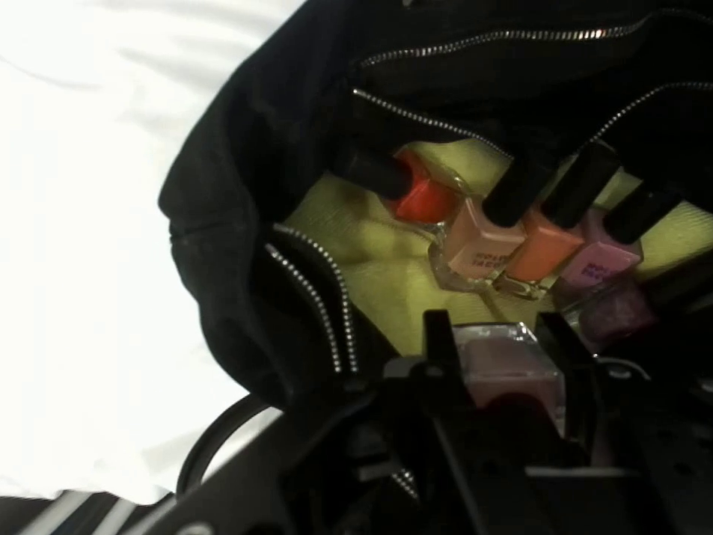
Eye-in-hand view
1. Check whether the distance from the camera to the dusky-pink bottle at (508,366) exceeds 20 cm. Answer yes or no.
no
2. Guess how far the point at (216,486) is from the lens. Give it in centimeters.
about 9.1 cm
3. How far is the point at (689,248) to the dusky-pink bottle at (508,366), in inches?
about 6.4 in
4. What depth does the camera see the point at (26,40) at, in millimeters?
about 313 mm
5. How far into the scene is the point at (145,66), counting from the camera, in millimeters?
about 305 mm
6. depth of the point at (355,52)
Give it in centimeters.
about 19.2 cm
